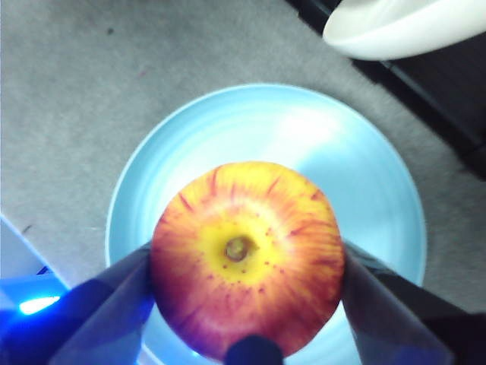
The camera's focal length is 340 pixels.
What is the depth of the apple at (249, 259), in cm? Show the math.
Actual size ≈ 6.4 cm
Endpoints: (152, 265), (343, 254)
Size in pixels = √((343 − 152)² + (265 − 254)²) = 191 px
Distance = focal length × actual size ÷ size in pixels = 340 × 6.4 ÷ 191 = 11.4 cm
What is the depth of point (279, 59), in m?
0.257
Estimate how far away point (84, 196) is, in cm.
25.1
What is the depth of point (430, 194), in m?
0.244
